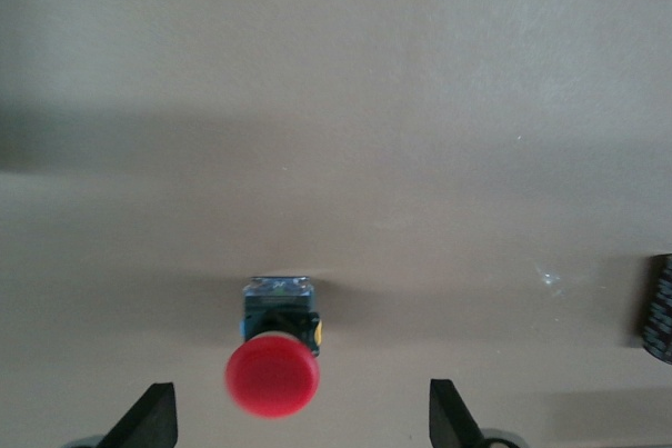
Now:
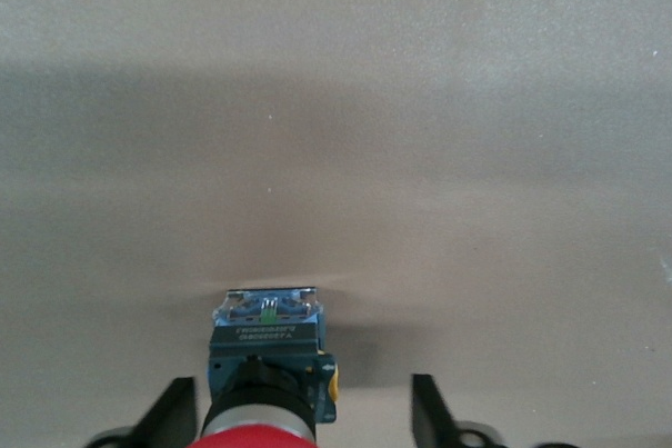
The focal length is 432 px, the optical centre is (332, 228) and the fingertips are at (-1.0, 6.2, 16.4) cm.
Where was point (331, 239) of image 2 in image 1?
[319, 245]
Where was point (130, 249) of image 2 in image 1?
[184, 245]
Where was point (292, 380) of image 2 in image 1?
[293, 327]
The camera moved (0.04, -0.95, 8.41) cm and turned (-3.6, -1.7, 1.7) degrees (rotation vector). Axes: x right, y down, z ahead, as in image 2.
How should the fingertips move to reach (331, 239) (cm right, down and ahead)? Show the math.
Same point in image 1: (319, 245)
Lens distortion: small
With the camera's turn undone = (319, 245) rotated by (3.6, 1.7, -1.7) degrees = (332, 218)
Shift in y = 218 - 239 = -21 px
Pixels from centre = 218 - 228 = -10 px
Depth = (focal length × move down - pixels from centre × move ahead) / shift = (432 × (-0.95) - (-10) × 8.41) / (-21) = (-410.4 - (-84.1)) / (-21) = -326.3 / (-21) = 15.5 cm
Right of the camera = (x - centre x) × depth / focal length = (331 - 332) × 15.5 / 432 = 0.0 cm
Down from the camera = (y - centre y) × depth / focal length = (239 - 228) × 15.5 / 432 = 0.4 cm
Offset = (right, down, depth) - fingertips = (0.0, 0.4, 15.5) - (-1.0, 6.2, 16.4) = (1.0, -5.8, -0.9) cm
Would closing now pinch that exact spot? no
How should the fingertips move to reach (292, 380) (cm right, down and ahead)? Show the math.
Same point in image 1: (293, 327)
Lens distortion: small
With the camera's turn undone = (293, 327) rotated by (3.6, 1.7, -1.7) degrees = (309, 300)
Shift in y = 300 - 380 = -80 px
Pixels from centre = 300 - 228 = 72 px
Depth = (focal length × move down - pixels from centre × move ahead) / shift = (432 × (-0.95) - 72 × 8.41) / (-80) = (-410.4 - 605.52) / (-80) = -1015.92 / (-80) = 12.7 cm
Right of the camera = (x - centre x) × depth / focal length = (292 - 332) × 12.7 / 432 = -1.2 cm
Down from the camera = (y - centre y) × depth / focal length = (380 - 228) × 12.7 / 432 = 4.5 cm
Offset = (right, down, depth) - fingertips = (-1.2, 4.5, 12.7) - (-1.0, 6.2, 16.4) = (-0.2, -1.7, -3.7) cm
Would closing now pinch that exact spot? no
